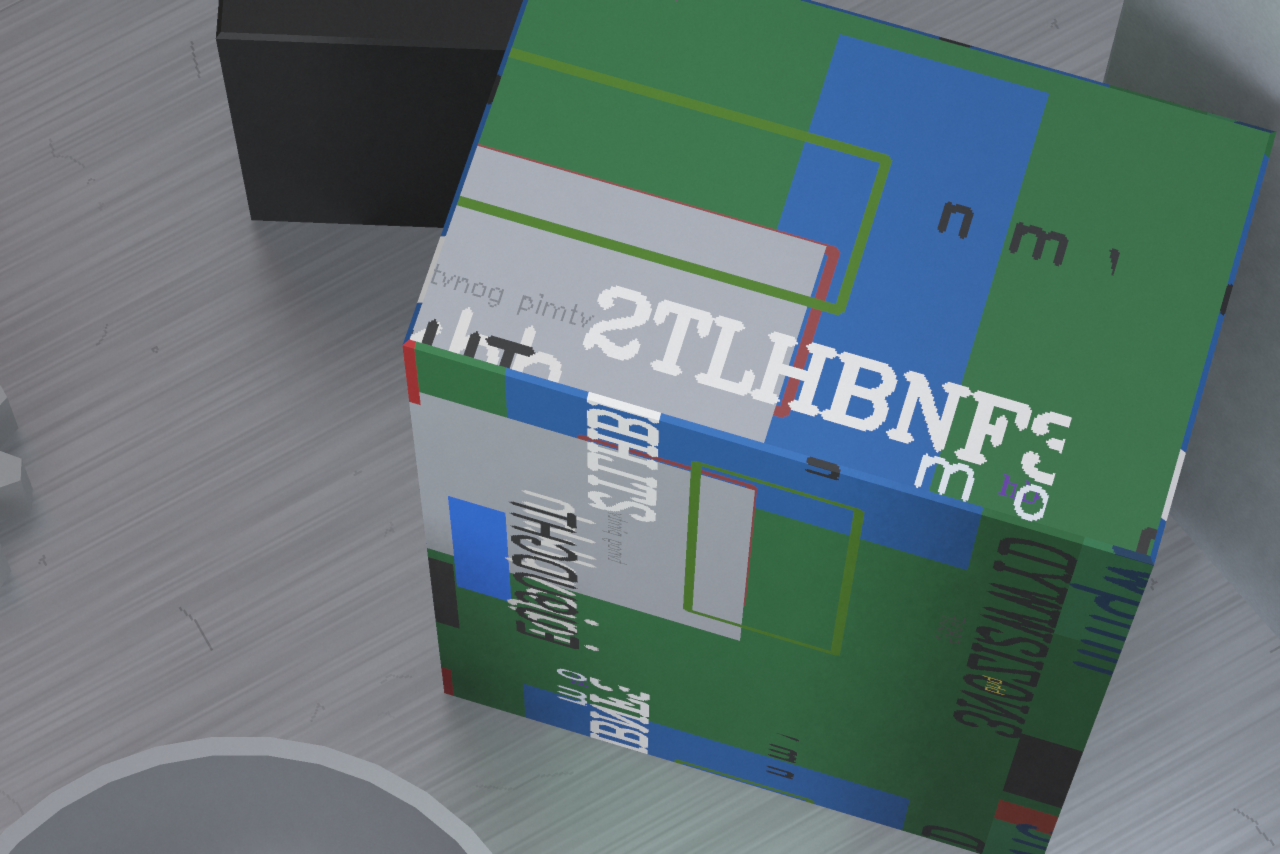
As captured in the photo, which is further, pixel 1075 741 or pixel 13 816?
pixel 13 816

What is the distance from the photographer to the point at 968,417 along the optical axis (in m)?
0.58

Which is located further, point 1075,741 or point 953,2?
point 953,2

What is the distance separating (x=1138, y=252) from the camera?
22.98 inches

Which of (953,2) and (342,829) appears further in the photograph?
(953,2)

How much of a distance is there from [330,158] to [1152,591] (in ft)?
0.51

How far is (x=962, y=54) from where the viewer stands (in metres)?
0.59

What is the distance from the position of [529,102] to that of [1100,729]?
0.629 feet

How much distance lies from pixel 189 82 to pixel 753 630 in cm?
17.8

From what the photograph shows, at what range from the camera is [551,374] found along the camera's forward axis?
22.73 inches

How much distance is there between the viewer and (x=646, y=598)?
649mm

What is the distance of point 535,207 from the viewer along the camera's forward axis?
1.920ft

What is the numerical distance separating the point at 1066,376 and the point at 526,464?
7.9 cm

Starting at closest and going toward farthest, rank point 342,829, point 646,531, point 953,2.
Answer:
point 646,531, point 342,829, point 953,2

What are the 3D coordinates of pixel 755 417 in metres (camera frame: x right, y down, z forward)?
(0.015, -0.001, 0.576)

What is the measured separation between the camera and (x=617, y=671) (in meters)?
0.69

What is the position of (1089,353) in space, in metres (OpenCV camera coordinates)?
(0.059, -0.010, 0.579)

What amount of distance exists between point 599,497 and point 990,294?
0.217 feet

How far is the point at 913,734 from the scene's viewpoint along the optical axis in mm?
672

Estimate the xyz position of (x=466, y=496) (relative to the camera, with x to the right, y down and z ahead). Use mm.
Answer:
(-25, 10, 630)

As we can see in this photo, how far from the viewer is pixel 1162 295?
58.2 cm

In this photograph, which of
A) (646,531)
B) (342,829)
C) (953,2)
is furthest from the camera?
(953,2)

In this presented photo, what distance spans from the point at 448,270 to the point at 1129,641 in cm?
19.6
